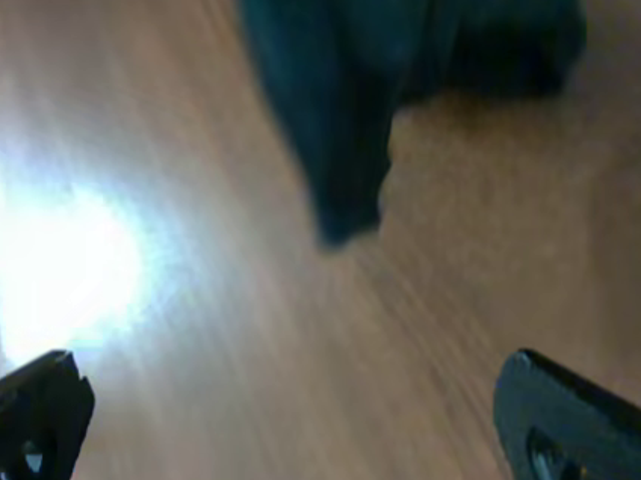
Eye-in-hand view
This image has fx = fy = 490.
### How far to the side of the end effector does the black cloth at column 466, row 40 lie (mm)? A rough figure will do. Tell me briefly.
Something like 107 mm to the right.

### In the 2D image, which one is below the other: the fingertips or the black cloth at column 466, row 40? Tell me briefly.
The fingertips appear below the black cloth at column 466, row 40 in the 2D image.

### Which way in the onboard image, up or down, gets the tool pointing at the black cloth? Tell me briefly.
Up, in its own frame.

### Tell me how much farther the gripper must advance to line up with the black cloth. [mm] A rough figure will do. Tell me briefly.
263 mm in the pointing direction.

